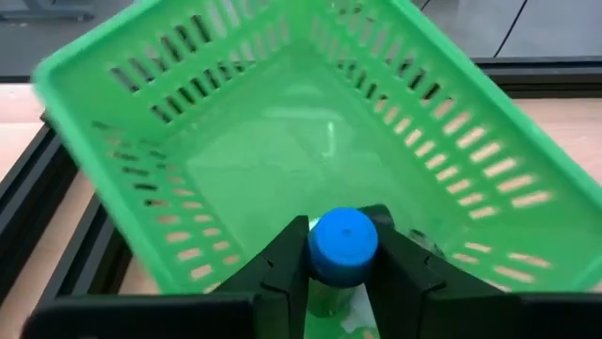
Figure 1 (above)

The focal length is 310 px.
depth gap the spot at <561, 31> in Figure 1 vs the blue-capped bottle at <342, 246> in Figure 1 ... 1.575 m
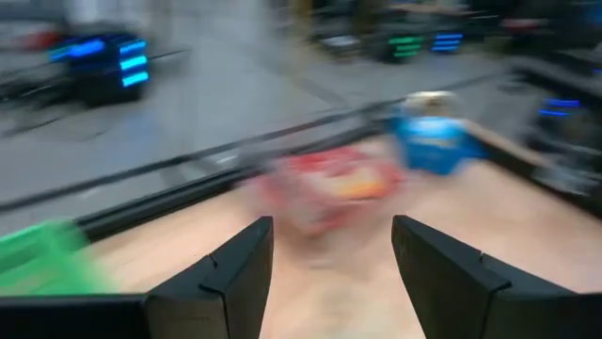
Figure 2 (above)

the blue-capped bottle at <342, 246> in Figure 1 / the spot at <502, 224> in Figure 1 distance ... 0.092 m
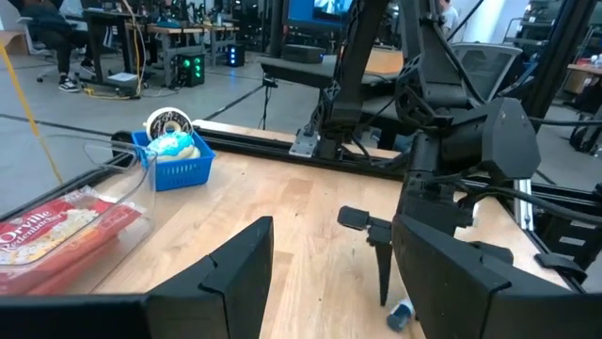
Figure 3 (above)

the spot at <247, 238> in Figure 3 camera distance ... 0.085 m
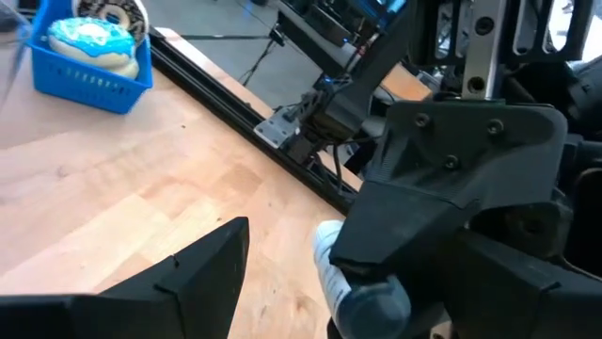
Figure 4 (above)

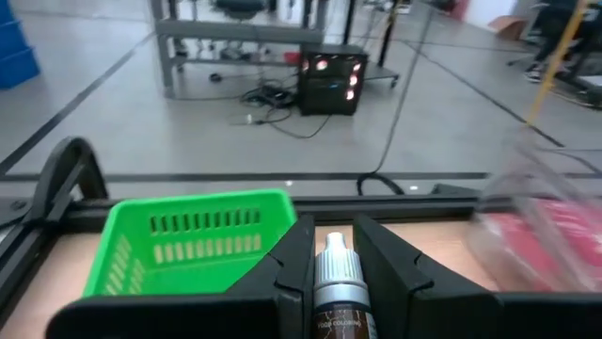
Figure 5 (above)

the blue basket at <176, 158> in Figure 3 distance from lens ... 0.492 m
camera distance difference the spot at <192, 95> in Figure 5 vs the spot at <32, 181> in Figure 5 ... 0.928 m
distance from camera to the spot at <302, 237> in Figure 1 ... 0.086 m
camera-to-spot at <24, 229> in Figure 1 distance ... 0.157 m
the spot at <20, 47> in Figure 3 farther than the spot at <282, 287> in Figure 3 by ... 4.244 m
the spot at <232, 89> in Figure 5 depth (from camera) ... 2.522 m
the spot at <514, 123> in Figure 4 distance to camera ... 0.096 m
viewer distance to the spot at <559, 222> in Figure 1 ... 0.108 m
